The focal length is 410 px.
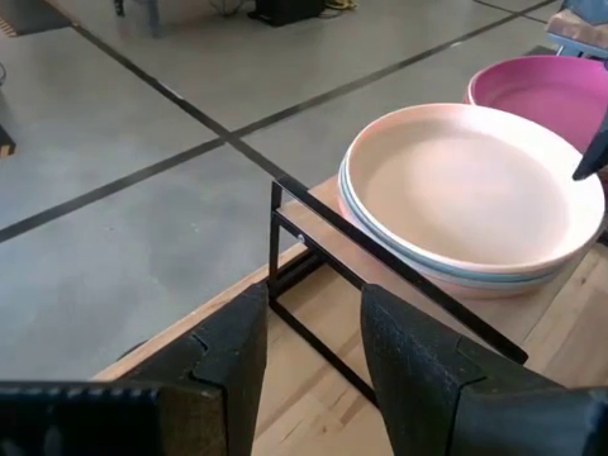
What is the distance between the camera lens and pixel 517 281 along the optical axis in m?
0.271

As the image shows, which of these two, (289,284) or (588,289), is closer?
(289,284)

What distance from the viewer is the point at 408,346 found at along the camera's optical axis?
0.076 metres

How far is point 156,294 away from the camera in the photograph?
144.3 cm

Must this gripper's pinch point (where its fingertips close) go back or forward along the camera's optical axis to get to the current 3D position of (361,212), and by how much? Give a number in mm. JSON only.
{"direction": "forward", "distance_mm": 181}

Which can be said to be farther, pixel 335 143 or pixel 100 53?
pixel 100 53

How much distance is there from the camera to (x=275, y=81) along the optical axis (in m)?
2.774

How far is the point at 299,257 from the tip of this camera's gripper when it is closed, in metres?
0.369

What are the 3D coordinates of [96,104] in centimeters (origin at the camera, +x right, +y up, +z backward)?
(-122.2, 72.9, -234.7)

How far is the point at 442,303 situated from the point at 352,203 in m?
0.095

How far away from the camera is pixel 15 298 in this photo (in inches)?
53.76

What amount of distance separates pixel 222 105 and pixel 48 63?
1.269 metres

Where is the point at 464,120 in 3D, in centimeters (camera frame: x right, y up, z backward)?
(14.6, 9.8, -38.2)

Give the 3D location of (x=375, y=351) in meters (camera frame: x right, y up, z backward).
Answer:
(0.016, -0.028, -0.093)

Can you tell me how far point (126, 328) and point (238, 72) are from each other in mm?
2054

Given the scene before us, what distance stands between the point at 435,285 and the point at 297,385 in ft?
0.638

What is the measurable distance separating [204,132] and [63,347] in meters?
1.367

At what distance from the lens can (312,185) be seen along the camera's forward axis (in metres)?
2.004

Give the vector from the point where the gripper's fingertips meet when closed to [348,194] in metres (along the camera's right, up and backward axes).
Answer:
(0.028, 0.045, -0.195)

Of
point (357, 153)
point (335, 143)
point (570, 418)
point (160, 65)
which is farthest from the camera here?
point (160, 65)

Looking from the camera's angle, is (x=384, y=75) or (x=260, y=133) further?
(x=384, y=75)

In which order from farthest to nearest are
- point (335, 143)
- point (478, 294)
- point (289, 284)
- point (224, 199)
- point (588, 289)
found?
point (335, 143), point (224, 199), point (588, 289), point (289, 284), point (478, 294)

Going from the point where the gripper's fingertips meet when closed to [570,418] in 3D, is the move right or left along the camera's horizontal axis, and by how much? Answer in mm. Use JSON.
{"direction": "right", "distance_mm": 22}

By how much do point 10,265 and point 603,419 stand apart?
181.6 cm

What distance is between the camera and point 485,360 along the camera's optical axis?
0.221ft

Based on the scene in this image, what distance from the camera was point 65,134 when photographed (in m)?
2.094

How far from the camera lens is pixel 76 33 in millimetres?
3040
